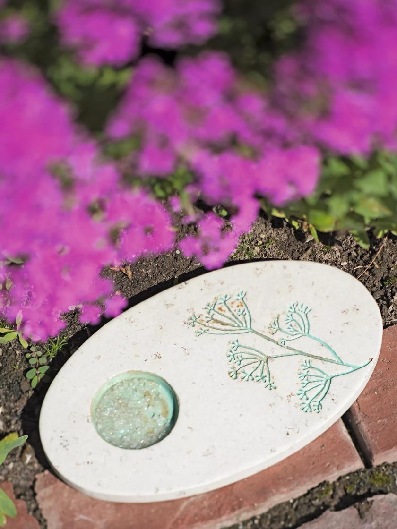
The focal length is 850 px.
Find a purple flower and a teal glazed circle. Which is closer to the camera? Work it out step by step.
Purple flower: at (210, 242), depth ≈ 67.9 cm
Teal glazed circle: at (134, 410), depth ≈ 59.2 cm
Depths: 59.2 < 67.9
Answer: teal glazed circle
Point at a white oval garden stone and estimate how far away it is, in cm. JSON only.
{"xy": [217, 377], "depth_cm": 59.8}
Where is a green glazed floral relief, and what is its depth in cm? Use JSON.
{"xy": [259, 360], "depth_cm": 60.3}
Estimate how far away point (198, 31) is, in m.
0.431
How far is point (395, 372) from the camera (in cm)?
62.1
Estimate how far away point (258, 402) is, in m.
0.587
